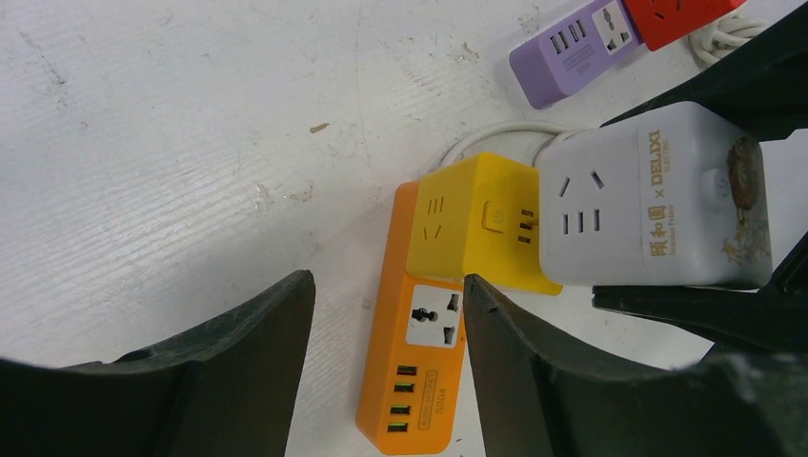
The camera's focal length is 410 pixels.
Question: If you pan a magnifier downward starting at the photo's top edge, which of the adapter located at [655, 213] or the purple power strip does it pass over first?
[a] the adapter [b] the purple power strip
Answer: [b] the purple power strip

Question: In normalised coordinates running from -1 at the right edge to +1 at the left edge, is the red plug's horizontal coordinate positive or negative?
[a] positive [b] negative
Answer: [b] negative

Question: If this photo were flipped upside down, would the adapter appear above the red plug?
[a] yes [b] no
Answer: [a] yes

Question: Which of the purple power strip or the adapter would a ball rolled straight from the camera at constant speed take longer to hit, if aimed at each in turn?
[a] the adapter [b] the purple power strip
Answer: [b] the purple power strip

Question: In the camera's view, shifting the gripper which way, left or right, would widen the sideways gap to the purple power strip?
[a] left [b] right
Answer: [a] left

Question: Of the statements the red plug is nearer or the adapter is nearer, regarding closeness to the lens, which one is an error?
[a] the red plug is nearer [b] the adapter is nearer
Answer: [a] the red plug is nearer

